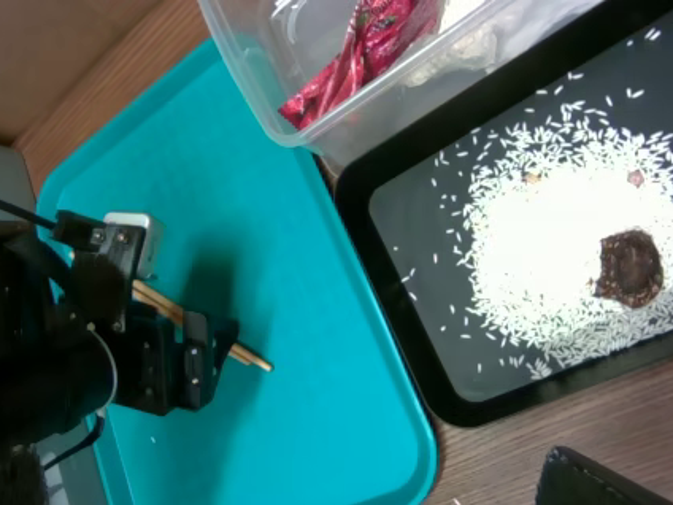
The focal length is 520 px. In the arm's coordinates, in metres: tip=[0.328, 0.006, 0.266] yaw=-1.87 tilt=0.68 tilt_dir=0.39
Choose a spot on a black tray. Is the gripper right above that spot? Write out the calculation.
Black tray: at (464, 402)
Spot straight below the gripper: (480, 369)
Gap right in the image ≈ -0.011 m
Gap up in the image ≈ -0.022 m
Image right, in the arm's axes = (cos(yaw), sin(yaw)) = (cos(-1.87), sin(-1.87)) = (-0.295, -0.956)
Image up, in the arm's axes = (-sin(yaw), cos(yaw)) = (0.956, -0.295)
Move = gap right × image right + gap up × image up = -0.011 × (-0.295, -0.956) + (-0.022) × (0.956, -0.295) = (-0.018, 0.017) m
Goal = tip + move = (0.328, 0.006) + (-0.018, 0.017) = (0.310, 0.023) m
Length of the move = √((-0.018)² + 0.017²) = 0.025 m
Lined up (within 0.02 m)? 0.025 ≥ 0.02, so no
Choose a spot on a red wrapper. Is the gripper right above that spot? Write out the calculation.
Red wrapper: at (373, 42)
Spot straight below the gripper: (480, 369)
Gap right in the image ≈ -0.052 m
Gap up in the image ≈ 0.205 m
Image right, in the arm's axes = (cos(yaw), sin(yaw)) = (cos(-1.87), sin(-1.87)) = (-0.295, -0.956)
Image up, in the arm's axes = (-sin(yaw), cos(yaw)) = (0.956, -0.295)
Move = gap right × image right + gap up × image up = -0.052 × (-0.295, -0.956) + 0.205 × (0.956, -0.295) = (0.211, -0.011) m
Goal = tip + move = (0.328, 0.006) + (0.211, -0.011) = (0.539, -0.005) m
Length of the move = √(0.211² + (-0.011)²) = 0.211 m
Lined up (within 0.02 m)? 0.211 ≥ 0.02, so no
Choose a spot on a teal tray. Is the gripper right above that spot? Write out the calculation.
Teal tray: at (246, 478)
Spot straight below the gripper: (480, 369)
Gap right in the image ≈ -0.180 m
Gap up in the image ≈ -0.096 m
Image right, in the arm's axes = (cos(yaw), sin(yaw)) = (cos(-1.87), sin(-1.87)) = (-0.295, -0.956)
Image up, in the arm's axes = (-sin(yaw), cos(yaw)) = (0.956, -0.295)
Move = gap right × image right + gap up × image up = -0.180 × (-0.295, -0.956) + (-0.096) × (0.956, -0.295) = (-0.039, 0.200) m
Goal = tip + move = (0.328, 0.006) + (-0.039, 0.200) = (0.289, 0.206) m
Length of the move = √((-0.039)² + 0.200²) = 0.204 m
Lined up (within 0.02 m)? 0.204 ≥ 0.02, so no
